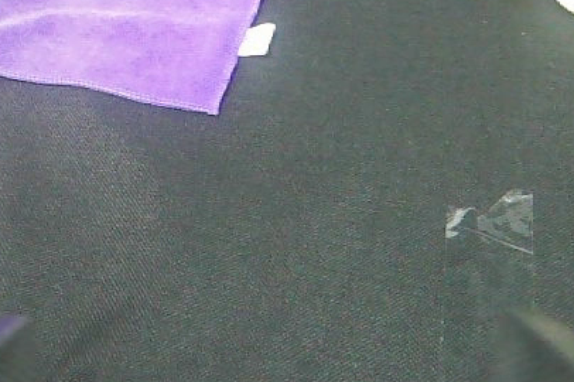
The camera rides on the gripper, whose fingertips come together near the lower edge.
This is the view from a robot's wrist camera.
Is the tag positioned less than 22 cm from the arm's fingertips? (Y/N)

N

